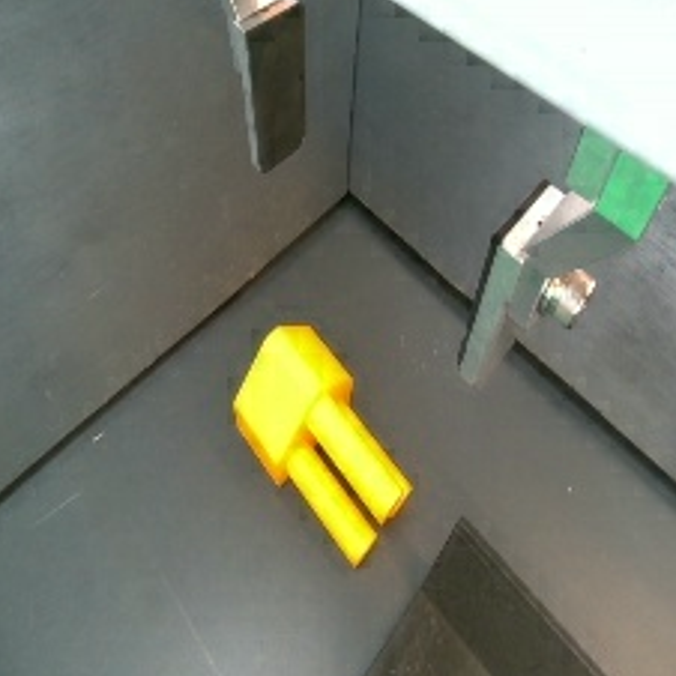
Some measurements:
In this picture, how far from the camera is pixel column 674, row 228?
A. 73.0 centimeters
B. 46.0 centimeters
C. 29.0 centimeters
C
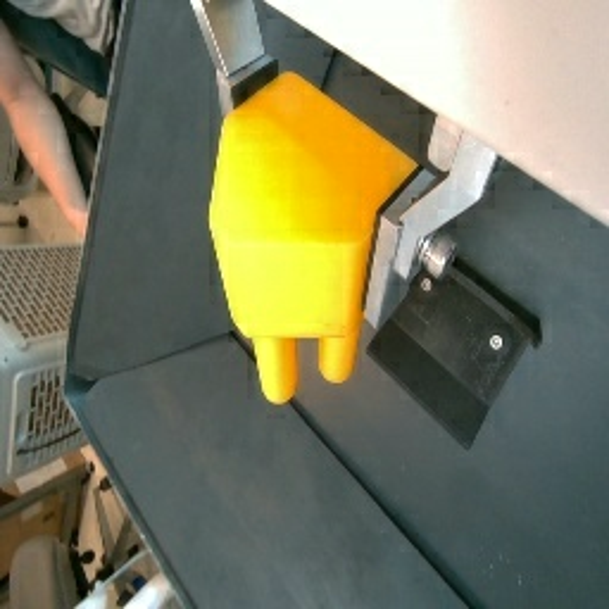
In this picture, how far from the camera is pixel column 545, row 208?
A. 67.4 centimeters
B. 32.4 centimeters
B
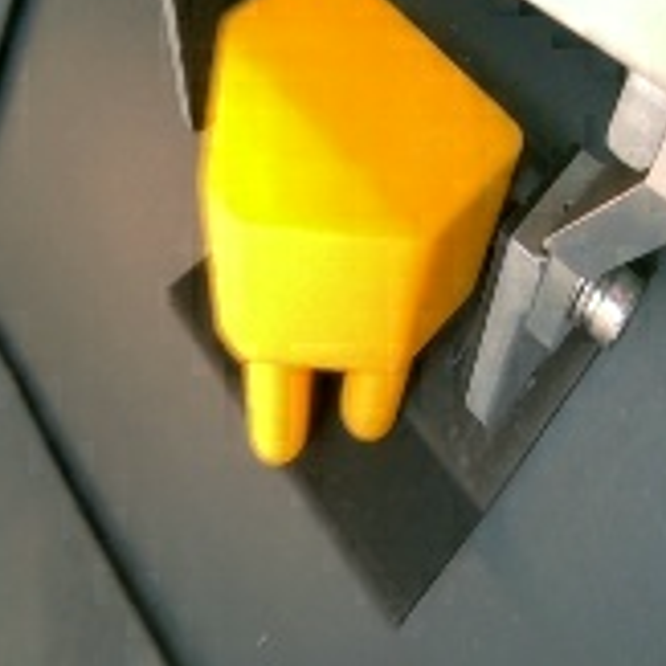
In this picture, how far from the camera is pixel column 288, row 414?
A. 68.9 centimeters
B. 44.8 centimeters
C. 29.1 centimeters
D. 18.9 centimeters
D
